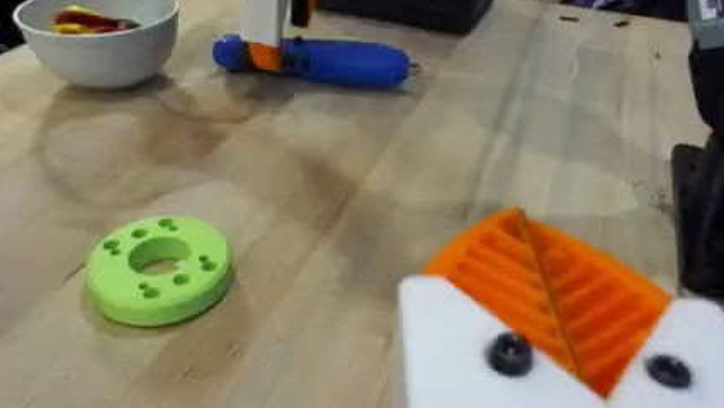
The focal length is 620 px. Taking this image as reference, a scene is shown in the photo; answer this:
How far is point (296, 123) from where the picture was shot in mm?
586

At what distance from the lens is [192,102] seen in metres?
0.61

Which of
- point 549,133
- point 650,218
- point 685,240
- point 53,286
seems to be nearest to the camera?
point 53,286

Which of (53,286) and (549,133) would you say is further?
(549,133)

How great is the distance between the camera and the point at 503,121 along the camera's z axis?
1.984ft

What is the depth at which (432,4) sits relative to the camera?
78.2cm

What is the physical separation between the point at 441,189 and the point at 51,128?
354mm

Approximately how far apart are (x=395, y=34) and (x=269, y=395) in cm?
55.6

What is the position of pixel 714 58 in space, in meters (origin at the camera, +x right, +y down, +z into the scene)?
(0.231, -0.095, 0.401)

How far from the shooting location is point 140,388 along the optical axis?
338 mm

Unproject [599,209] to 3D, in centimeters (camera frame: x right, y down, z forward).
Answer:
(18.9, 0.5, 49.0)

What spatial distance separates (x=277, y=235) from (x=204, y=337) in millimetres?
103

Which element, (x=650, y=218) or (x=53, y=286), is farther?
(x=650, y=218)

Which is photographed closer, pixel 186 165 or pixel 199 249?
pixel 199 249

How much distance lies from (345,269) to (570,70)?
43.3 centimetres

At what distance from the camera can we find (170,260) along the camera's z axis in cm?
41.6

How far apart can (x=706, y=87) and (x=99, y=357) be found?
418 millimetres

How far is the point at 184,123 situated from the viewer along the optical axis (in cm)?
57.8

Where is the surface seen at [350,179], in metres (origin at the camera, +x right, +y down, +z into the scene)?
(-0.009, -0.020, 0.513)

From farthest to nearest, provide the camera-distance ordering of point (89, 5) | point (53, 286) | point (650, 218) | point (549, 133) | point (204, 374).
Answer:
point (89, 5) → point (549, 133) → point (650, 218) → point (53, 286) → point (204, 374)

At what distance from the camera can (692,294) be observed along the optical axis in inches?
16.27

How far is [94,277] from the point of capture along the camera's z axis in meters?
0.38

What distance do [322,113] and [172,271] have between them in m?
0.25
